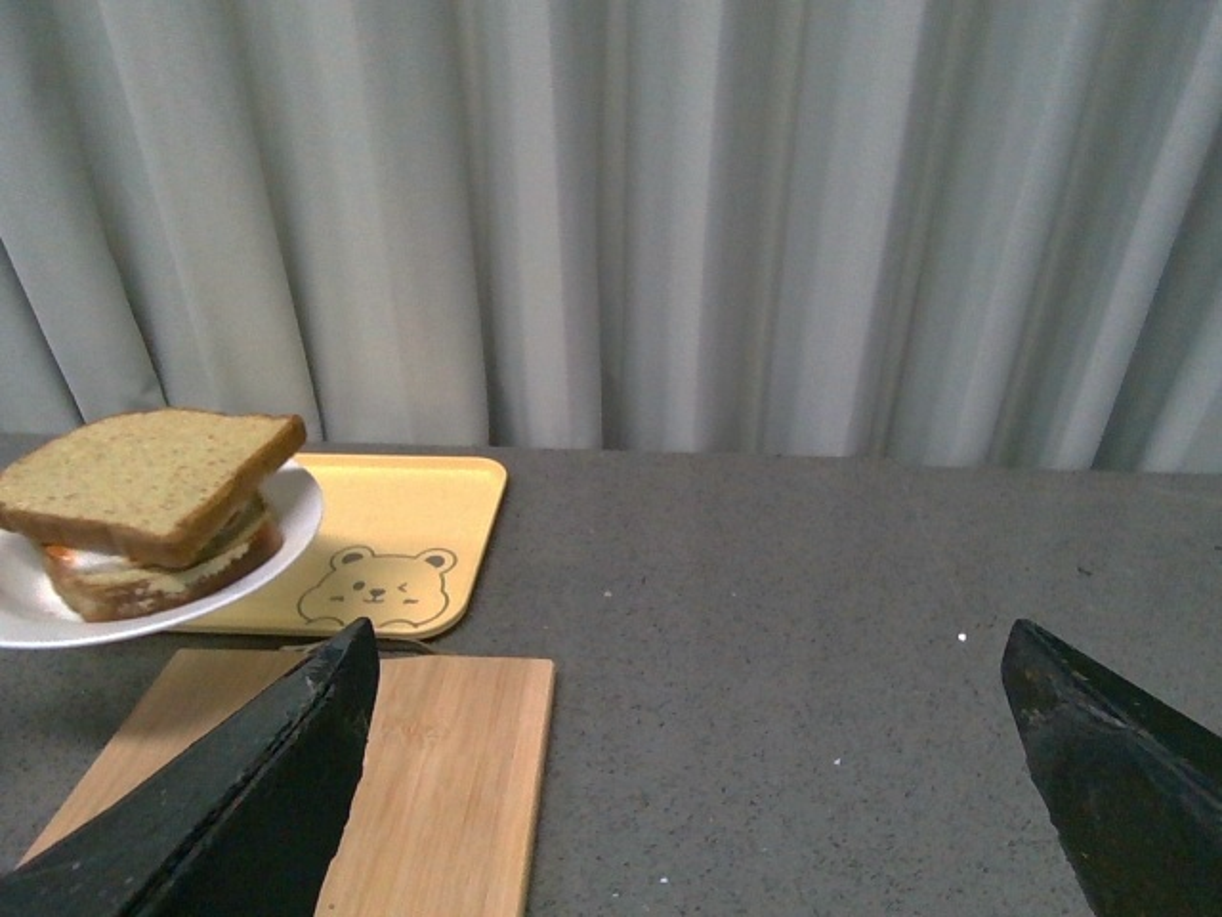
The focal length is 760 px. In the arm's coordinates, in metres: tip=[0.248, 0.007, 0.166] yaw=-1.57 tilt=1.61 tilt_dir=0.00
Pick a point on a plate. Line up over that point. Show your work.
Plate: pixel (35, 619)
Going straight down, the gripper lands: below the image
Error right in the image ≈ -0.308 m
Error up in the image ≈ 0.224 m
Image right, in the arm's axes = (cos(yaw), sin(yaw)) = (cos(-1.57), sin(-1.57)) = (0.001, -1.000)
Image up, in the arm's axes = (-sin(yaw), cos(yaw)) = (1.000, 0.001)
Move = error right * image right + error up * image up = -0.308 * (0.001, -1.000) + 0.224 * (1.000, 0.001) = (0.224, 0.308) m
Target = tip + move = (0.248, 0.007) + (0.224, 0.308) = (0.472, 0.315) m
Distance to move = sqrt(0.224^2 + 0.308^2) = 0.381 m
Lined up before moving (within 0.02 m)? 0.381 >= 0.02, so no
